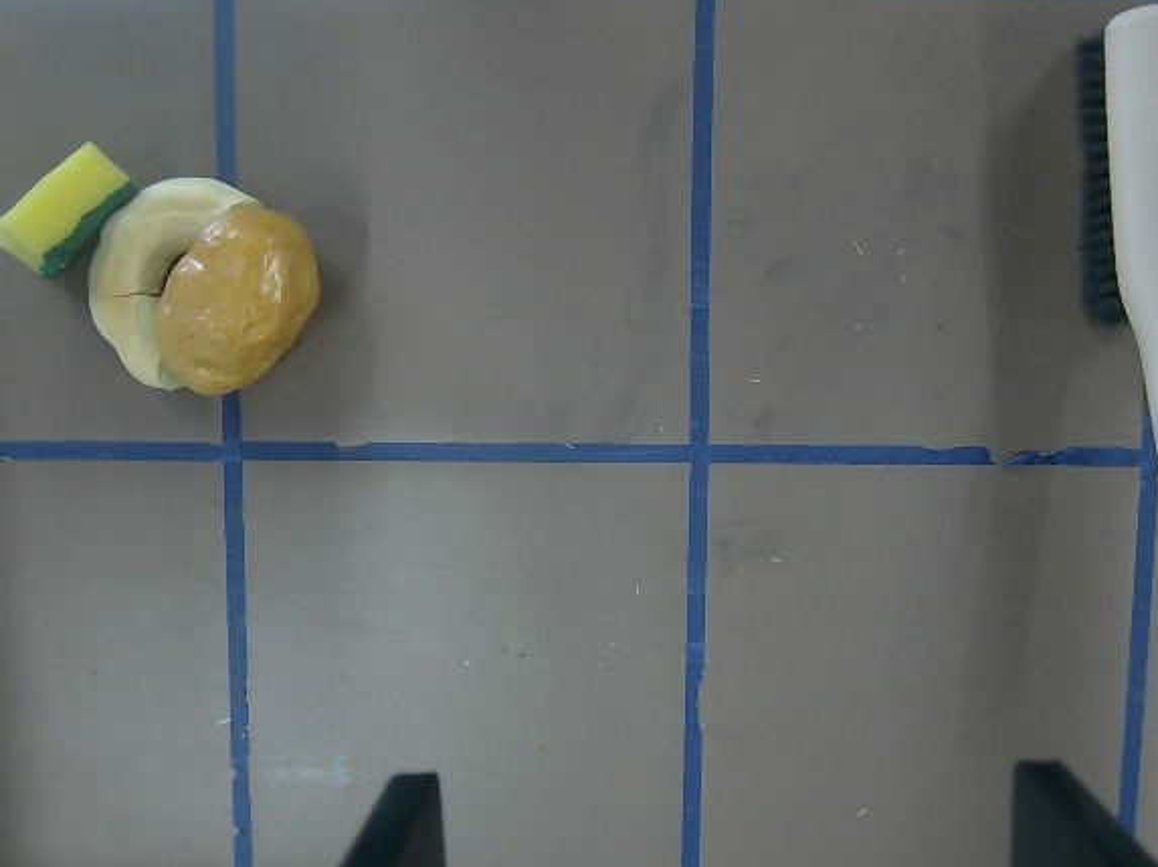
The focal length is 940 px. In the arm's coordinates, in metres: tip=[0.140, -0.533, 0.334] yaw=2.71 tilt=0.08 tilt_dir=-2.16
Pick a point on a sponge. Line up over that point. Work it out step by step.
Sponge: at (55, 221)
Where the gripper would land: (672, 545)
Gap right in the image: about -0.286 m
Gap up in the image: about 0.164 m
Image right, in the arm's axes = (cos(yaw), sin(yaw)) = (cos(2.71), sin(2.71)) = (-0.908, 0.418)
Image up, in the arm's axes = (-sin(yaw), cos(yaw)) = (-0.418, -0.908)
Move = gap right * image right + gap up * image up = -0.286 * (-0.908, 0.418) + 0.164 * (-0.418, -0.908) = (0.191, -0.268) m
Target = tip + move = (0.140, -0.533) + (0.191, -0.268) = (0.331, -0.801) m
Length of the move = sqrt(0.191^2 + (-0.268)^2) = 0.329 m
Lined up to begin with (within 0.02 m)? 0.329 >= 0.02, so no
